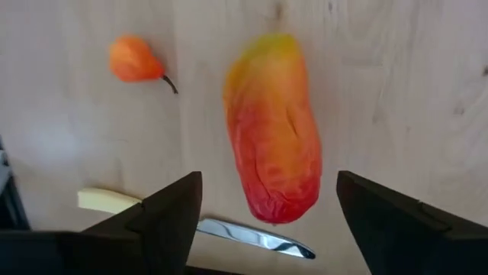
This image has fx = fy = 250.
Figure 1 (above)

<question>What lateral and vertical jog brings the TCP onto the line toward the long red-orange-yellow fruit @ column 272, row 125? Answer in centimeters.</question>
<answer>0.4 to the right / 1.6 up</answer>
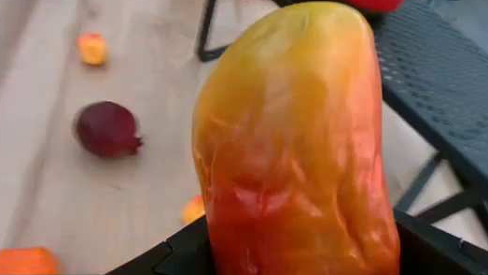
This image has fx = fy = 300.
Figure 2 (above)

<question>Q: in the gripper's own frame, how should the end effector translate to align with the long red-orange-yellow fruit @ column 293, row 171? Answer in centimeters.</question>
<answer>0.5 to the left / 3.1 up</answer>
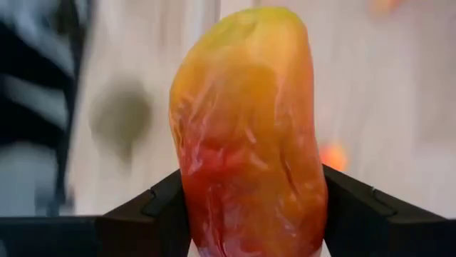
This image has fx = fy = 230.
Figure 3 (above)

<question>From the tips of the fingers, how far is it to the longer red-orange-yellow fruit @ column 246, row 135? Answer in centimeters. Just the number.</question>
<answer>4.6</answer>
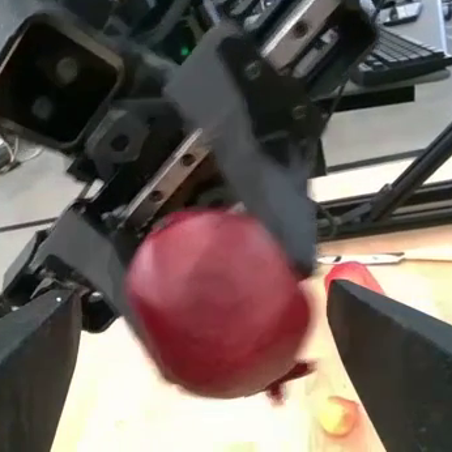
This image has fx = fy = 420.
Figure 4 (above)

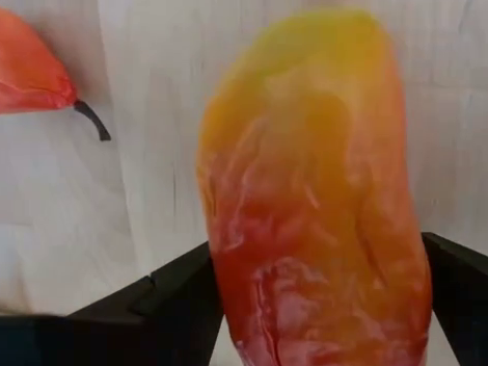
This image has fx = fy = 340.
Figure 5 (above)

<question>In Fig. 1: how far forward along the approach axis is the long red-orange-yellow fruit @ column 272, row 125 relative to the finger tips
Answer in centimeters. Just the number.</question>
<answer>3.1</answer>
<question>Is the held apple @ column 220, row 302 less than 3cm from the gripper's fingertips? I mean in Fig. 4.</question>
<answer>yep</answer>
